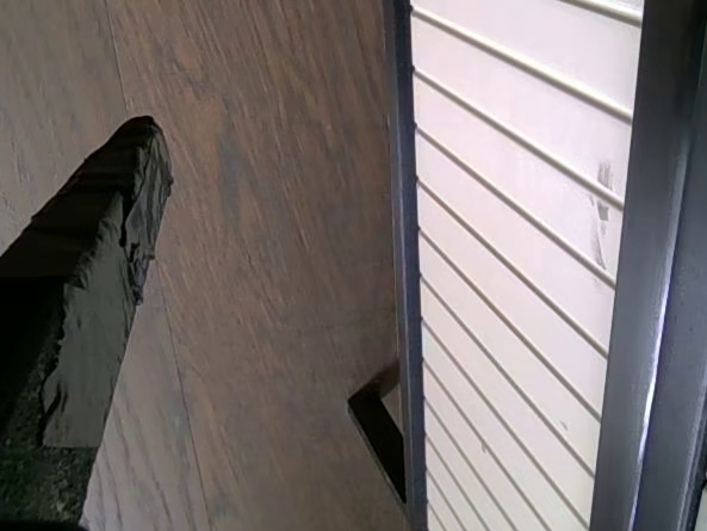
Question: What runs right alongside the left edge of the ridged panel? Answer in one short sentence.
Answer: A narrow dark frame strip runs alongside the panel's left edge.

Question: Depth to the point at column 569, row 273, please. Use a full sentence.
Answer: The camera is separated from the point at column 569, row 273 by 18.9 cm.

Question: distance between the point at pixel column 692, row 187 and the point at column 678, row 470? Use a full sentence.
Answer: The distance from the point at pixel column 692, row 187 to the point at column 678, row 470 is 6.2 cm.

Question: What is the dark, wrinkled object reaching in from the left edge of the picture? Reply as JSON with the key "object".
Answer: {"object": "gripper finger wrapped in black tape-like material"}

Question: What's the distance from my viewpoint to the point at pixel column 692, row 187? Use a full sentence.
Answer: The photo places the point at pixel column 692, row 187 at a depth of 12.4 cm.

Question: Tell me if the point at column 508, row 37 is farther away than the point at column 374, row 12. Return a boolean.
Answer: False

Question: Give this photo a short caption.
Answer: Ridged pale panel beside brown wood

